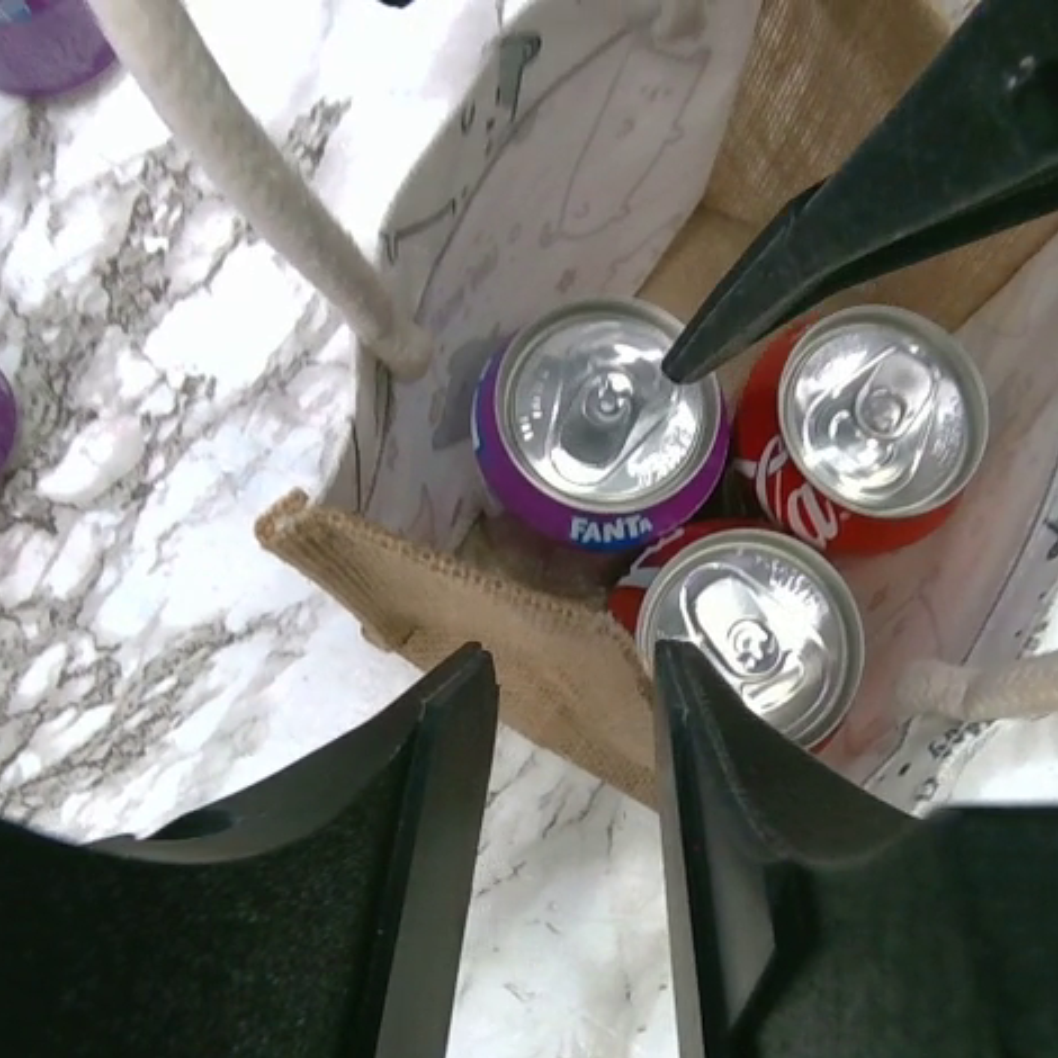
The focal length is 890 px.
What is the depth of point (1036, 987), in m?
0.03
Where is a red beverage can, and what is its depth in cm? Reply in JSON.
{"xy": [861, 428], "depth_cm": 21.5}
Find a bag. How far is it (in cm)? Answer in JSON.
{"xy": [721, 106], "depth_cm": 26.4}
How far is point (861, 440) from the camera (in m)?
0.21
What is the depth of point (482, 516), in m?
0.31
